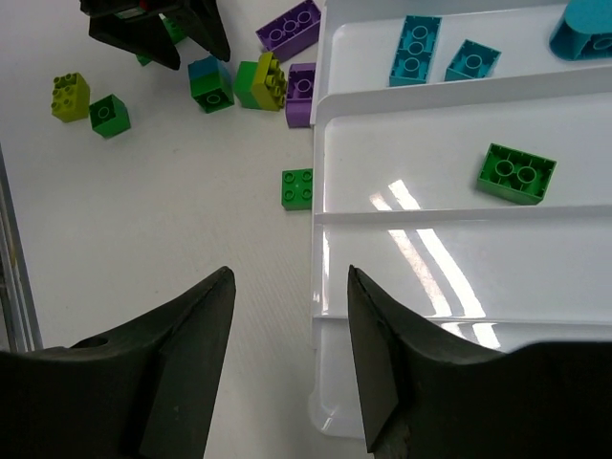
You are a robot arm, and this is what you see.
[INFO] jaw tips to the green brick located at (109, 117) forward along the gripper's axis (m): 0.26
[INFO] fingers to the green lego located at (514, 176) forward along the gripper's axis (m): 0.13
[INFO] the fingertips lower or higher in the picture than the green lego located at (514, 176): lower
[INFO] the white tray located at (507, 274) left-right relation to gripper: right
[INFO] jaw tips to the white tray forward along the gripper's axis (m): 0.08
